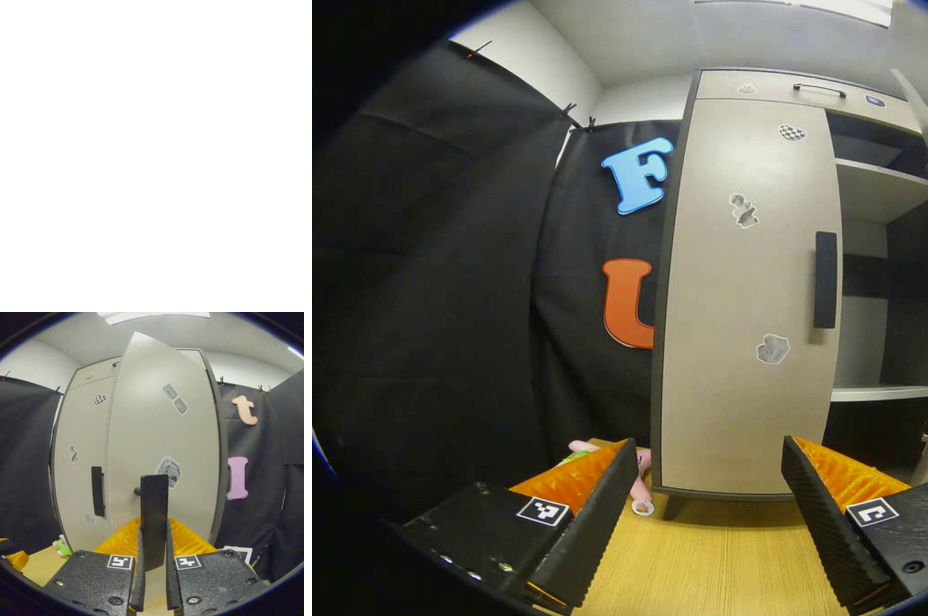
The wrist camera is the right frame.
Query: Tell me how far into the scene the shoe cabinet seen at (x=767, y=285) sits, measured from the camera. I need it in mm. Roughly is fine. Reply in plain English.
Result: Seen from the camera, the shoe cabinet seen at (x=767, y=285) lies at a depth of 325 mm.
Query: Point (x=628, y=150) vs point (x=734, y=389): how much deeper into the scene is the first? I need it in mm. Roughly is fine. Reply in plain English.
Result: With point (x=734, y=389) set to zero depth, point (x=628, y=150) sits at 536 mm.
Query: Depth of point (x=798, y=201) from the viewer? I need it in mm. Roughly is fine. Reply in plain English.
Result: From the viewpoint of this photo, point (x=798, y=201) is 313 mm away.
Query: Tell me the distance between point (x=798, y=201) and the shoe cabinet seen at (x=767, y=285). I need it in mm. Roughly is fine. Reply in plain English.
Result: The shoe cabinet seen at (x=767, y=285) lies at a distance from point (x=798, y=201) of about 146 mm.
